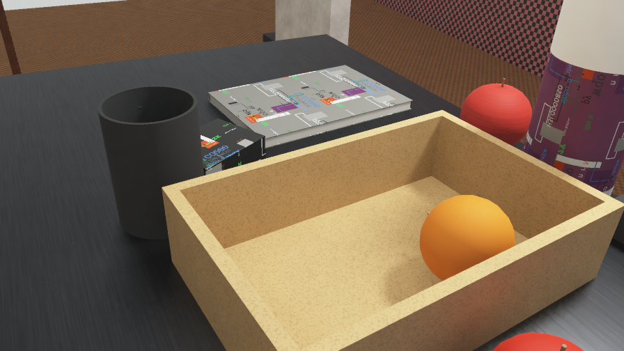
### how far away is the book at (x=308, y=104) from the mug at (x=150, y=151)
31.3 cm

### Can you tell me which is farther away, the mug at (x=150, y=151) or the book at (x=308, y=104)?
the book

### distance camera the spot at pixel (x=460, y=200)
40.8 cm

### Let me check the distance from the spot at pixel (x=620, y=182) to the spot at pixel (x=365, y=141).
211.5 cm

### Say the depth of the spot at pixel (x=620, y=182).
220.9 cm

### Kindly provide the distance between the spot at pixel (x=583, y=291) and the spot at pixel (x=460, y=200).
13.5 cm

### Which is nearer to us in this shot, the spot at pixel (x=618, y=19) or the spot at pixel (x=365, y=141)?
the spot at pixel (x=618, y=19)

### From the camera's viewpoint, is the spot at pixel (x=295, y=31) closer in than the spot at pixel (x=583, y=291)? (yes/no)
no

